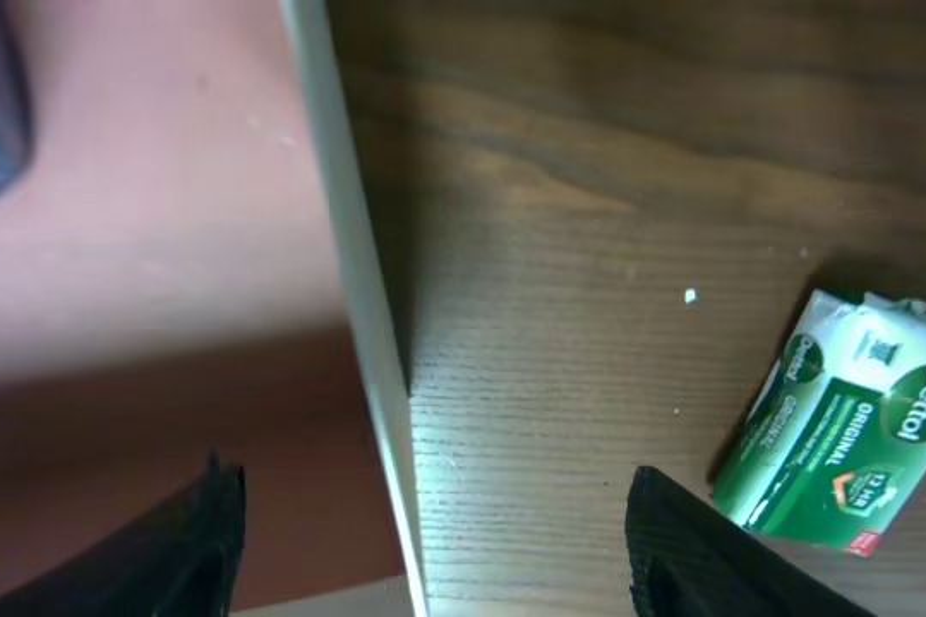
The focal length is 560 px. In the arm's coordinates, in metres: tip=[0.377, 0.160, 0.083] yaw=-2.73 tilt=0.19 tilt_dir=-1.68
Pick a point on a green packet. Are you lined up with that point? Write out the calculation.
Green packet: at (875, 376)
Where the gripper would land: (407, 337)
Offset right in the picture ≈ 0.143 m
Offset up in the picture ≈ -0.007 m
Picture right, in the arm's axes = (cos(yaw), sin(yaw)) = (cos(-2.73), sin(-2.73)) = (-0.916, -0.400)
Picture up, in the arm's axes = (-sin(yaw), cos(yaw)) = (0.400, -0.916)
Move = offset right × picture right + offset up × picture up = 0.143 × (-0.916, -0.400) + (-0.007) × (0.400, -0.916) = (-0.134, -0.051) m
Goal = tip + move = (0.377, 0.160) + (-0.134, -0.051) = (0.243, 0.109) m
Length of the move = √((-0.134)² + (-0.051)²) = 0.143 m
Lined up (within 0.02 m)? 0.143 ≥ 0.02, so no
